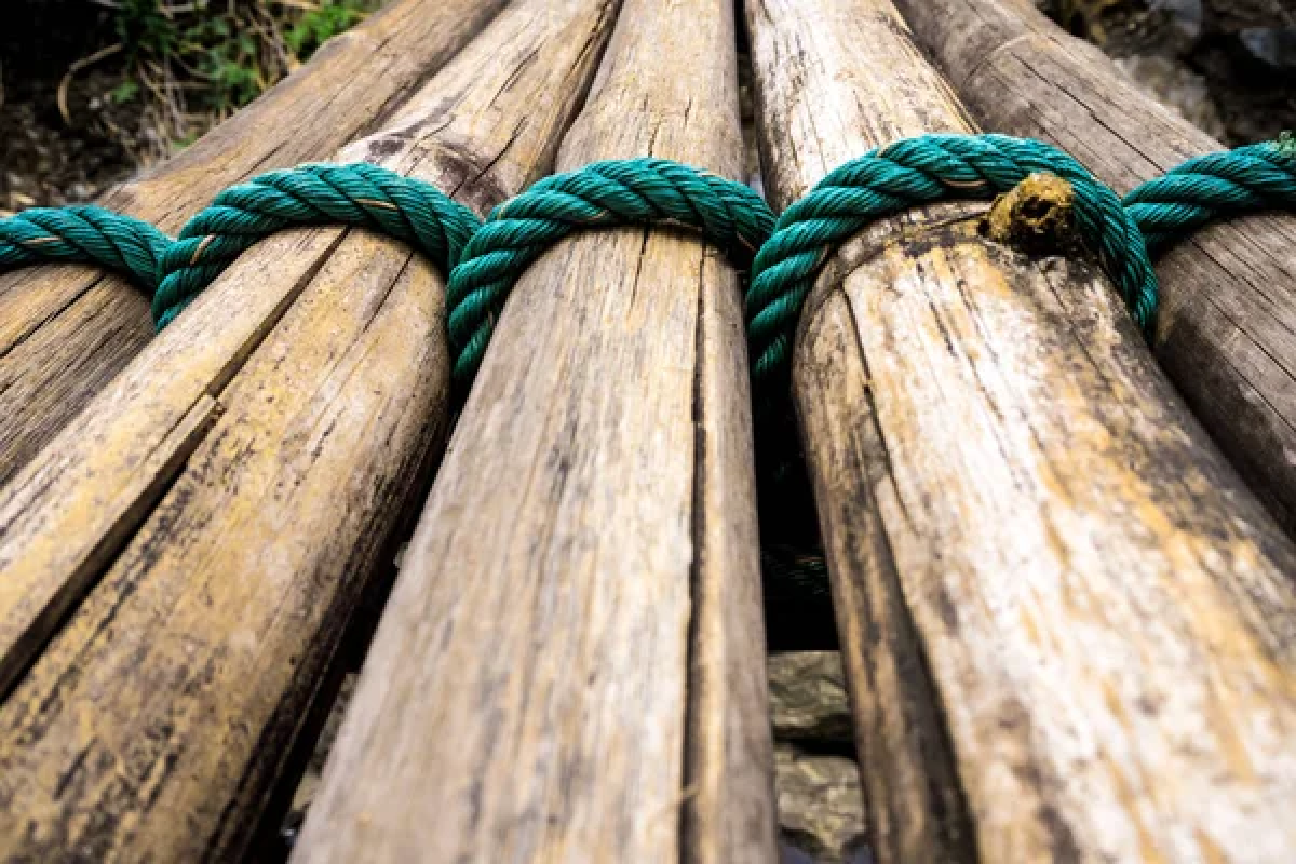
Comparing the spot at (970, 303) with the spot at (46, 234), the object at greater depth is the spot at (46, 234).
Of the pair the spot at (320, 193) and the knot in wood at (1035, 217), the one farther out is the spot at (320, 193).
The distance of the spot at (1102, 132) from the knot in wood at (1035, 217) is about 17.7 centimeters.
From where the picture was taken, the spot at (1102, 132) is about 48.9 centimeters away.
